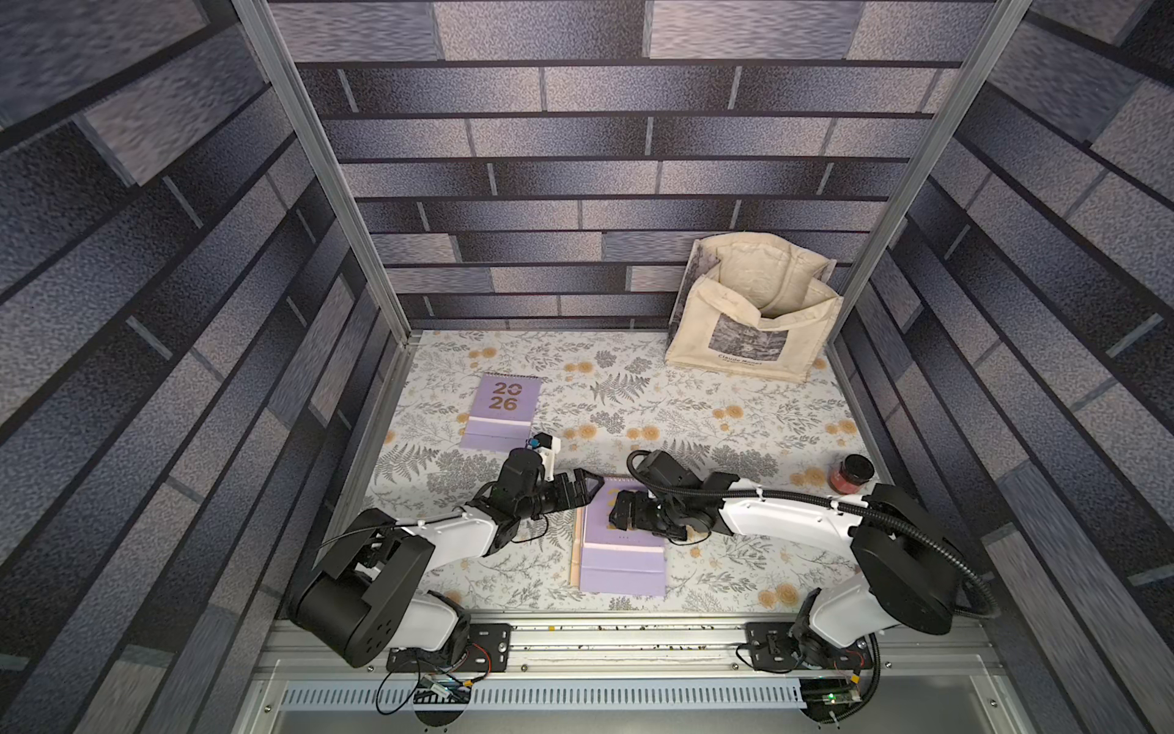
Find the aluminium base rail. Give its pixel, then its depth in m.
(705, 667), 0.746 m
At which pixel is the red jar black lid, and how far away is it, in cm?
(854, 470), 92.1 cm
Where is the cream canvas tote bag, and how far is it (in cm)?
(763, 306), 113.5 cm
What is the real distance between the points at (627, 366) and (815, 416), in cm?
47.1
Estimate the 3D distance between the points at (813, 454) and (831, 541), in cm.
55.3
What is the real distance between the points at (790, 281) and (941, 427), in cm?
42.7
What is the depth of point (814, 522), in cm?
50.6
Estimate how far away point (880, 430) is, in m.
1.043
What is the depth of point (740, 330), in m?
1.045
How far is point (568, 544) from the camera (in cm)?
87.0
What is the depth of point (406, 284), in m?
1.150
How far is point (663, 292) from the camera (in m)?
1.166
